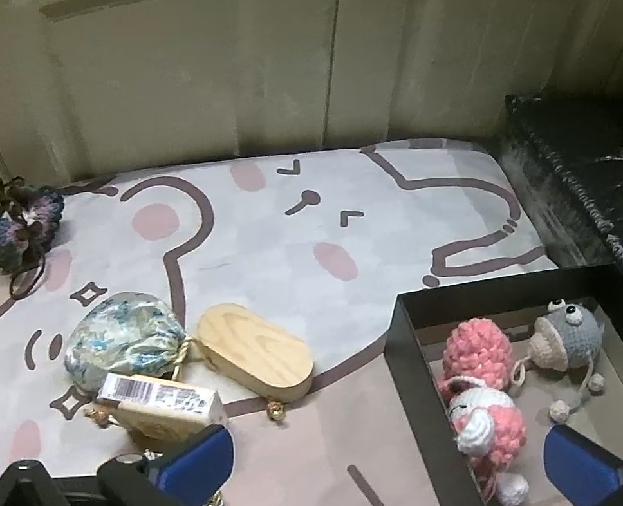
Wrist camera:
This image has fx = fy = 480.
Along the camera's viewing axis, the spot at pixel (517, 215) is 47 centimetres out.
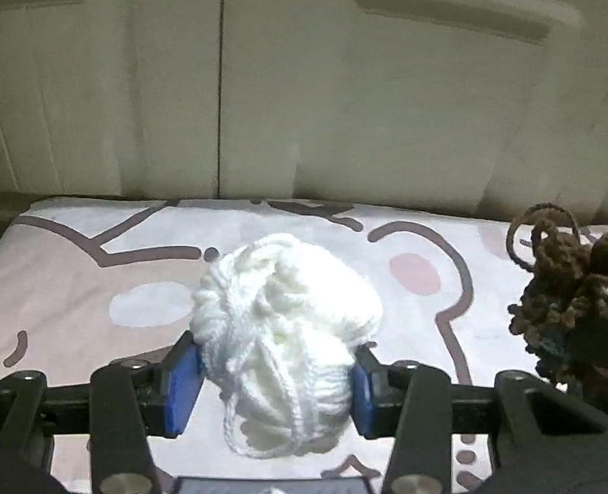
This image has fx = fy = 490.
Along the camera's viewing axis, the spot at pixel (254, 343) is 12 centimetres out.
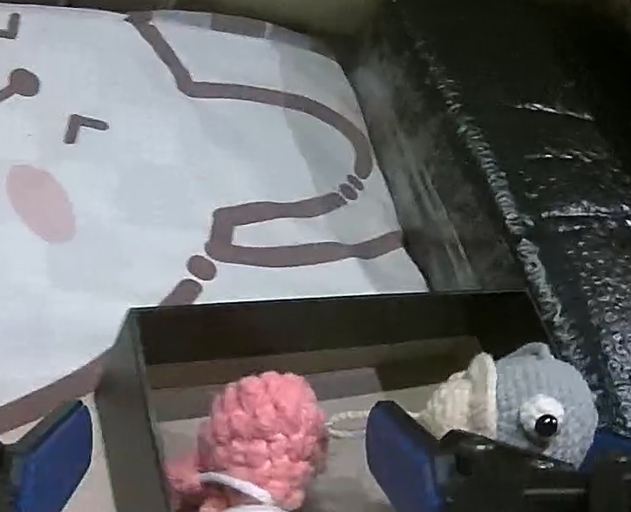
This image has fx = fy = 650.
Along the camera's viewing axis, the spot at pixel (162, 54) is 37 centimetres out.
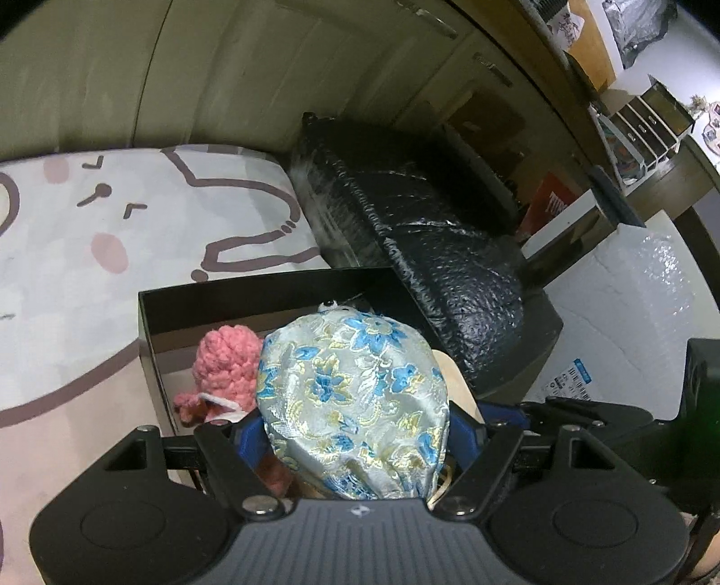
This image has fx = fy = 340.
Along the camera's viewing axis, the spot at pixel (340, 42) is 27 centimetres out.
